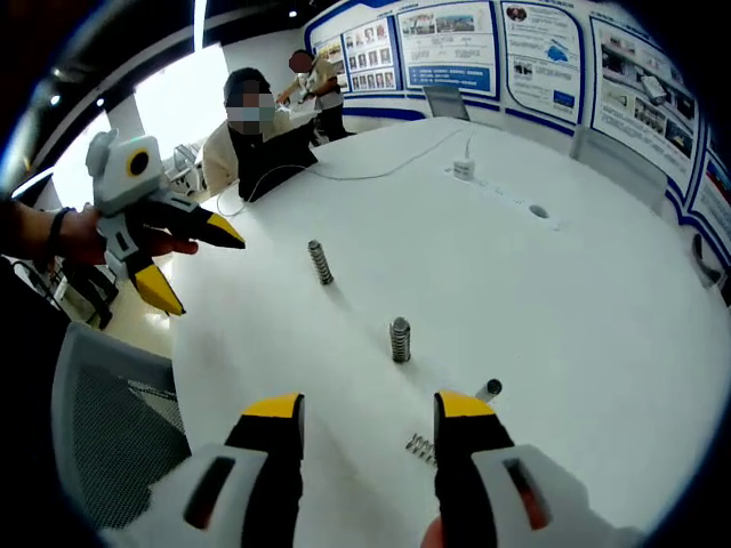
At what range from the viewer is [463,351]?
0.201 meters

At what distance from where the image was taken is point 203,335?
0.814ft

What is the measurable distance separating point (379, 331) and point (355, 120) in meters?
3.718

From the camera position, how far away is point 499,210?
338 mm

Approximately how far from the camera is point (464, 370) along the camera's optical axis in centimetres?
18.9

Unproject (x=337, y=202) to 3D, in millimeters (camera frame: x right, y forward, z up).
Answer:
(-58, 407, 143)

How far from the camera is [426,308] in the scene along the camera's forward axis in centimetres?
23.7

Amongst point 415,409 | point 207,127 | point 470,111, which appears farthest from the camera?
point 207,127

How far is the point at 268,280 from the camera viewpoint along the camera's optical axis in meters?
0.297

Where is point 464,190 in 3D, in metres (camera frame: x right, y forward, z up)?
(0.170, 0.390, 0.169)

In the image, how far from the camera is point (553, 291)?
8.82 inches

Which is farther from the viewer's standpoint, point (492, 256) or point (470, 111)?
point (470, 111)

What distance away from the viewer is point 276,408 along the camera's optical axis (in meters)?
0.089

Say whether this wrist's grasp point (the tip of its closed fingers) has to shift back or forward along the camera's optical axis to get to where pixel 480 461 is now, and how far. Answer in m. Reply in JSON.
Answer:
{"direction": "back", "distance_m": 0.074}

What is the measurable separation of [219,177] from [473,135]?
36.38 inches

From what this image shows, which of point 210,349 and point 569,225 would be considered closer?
point 210,349

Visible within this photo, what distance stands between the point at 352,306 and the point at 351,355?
0.186 ft

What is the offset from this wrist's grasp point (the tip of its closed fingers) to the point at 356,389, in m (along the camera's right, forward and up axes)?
(-0.015, 0.066, -0.029)

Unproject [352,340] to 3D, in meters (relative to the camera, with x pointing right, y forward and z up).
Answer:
(-0.017, 0.224, -0.055)

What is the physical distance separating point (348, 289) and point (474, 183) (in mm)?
332

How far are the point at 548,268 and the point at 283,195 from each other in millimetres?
498

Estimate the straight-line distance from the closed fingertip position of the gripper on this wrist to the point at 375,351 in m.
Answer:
0.088

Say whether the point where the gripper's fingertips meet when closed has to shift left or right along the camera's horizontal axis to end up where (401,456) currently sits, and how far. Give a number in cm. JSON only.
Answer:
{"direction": "right", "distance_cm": 2.0}

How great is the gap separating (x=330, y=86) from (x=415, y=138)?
5.623 feet

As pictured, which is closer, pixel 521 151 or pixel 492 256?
pixel 492 256

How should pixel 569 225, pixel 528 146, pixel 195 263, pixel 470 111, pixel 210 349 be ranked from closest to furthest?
pixel 210 349 → pixel 569 225 → pixel 195 263 → pixel 528 146 → pixel 470 111

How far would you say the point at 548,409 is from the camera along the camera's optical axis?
0.476 ft
